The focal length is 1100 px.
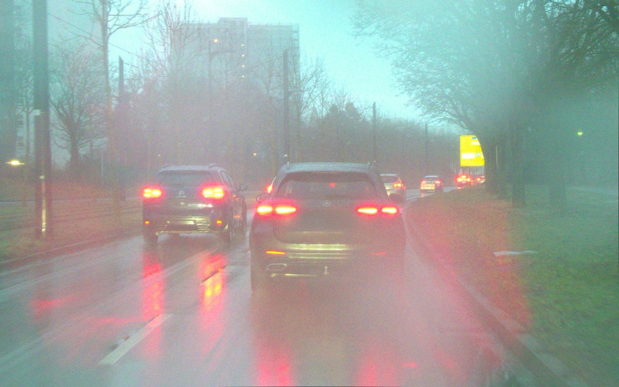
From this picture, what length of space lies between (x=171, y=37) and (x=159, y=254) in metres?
16.9

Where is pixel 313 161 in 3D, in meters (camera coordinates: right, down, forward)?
(0.06, -0.31, 12.32)

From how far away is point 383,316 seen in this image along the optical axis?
12187 millimetres

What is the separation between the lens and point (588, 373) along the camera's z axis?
7.57 metres

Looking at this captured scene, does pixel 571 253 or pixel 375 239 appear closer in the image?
pixel 375 239

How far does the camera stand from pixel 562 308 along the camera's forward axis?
1102 cm

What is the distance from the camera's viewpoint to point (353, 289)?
40.4ft

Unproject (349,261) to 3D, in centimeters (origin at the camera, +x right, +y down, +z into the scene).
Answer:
(47, 79, 1223)

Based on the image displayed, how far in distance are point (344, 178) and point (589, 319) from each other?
11.1 feet

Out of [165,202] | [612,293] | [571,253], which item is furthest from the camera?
[165,202]

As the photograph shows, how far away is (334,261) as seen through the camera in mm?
12281

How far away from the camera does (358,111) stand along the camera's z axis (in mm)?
12254

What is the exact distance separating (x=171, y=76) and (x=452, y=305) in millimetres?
26648

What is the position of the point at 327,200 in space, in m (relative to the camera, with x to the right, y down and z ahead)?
(0.22, 0.12, 12.38)

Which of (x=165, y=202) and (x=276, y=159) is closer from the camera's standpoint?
(x=276, y=159)

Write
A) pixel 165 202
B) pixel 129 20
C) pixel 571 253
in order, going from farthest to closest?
pixel 129 20
pixel 165 202
pixel 571 253

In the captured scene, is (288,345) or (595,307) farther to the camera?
(288,345)

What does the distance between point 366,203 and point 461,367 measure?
206 cm

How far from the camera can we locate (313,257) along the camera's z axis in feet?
40.3

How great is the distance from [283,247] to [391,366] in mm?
1763

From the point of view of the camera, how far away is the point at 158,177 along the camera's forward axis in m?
22.2

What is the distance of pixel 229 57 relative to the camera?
47.7 metres

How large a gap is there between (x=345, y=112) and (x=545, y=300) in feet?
9.69
